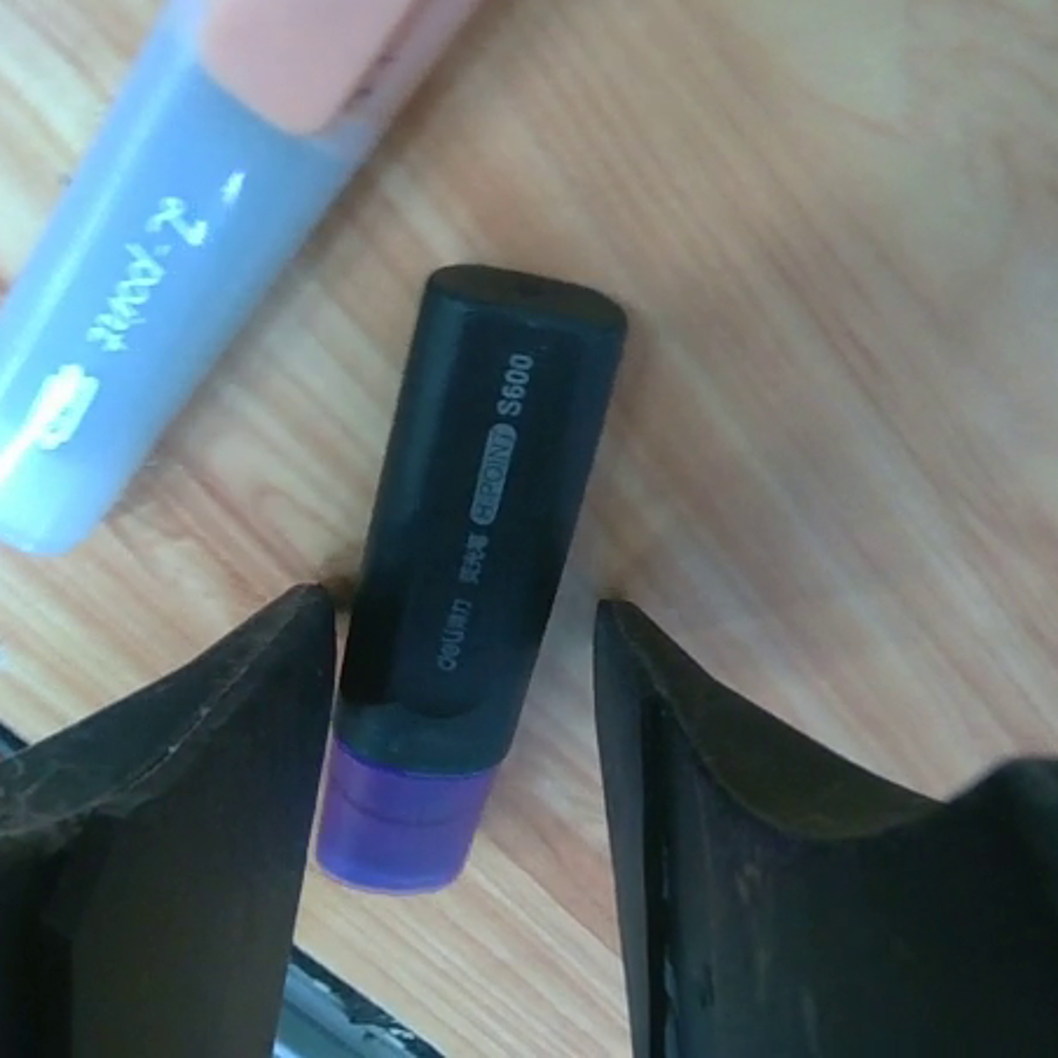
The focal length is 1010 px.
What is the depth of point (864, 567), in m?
0.141
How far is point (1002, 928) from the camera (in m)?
0.035
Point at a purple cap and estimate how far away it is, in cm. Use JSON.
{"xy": [396, 825], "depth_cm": 14.7}
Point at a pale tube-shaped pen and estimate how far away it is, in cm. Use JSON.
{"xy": [307, 26], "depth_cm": 8.9}
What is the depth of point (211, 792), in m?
0.091
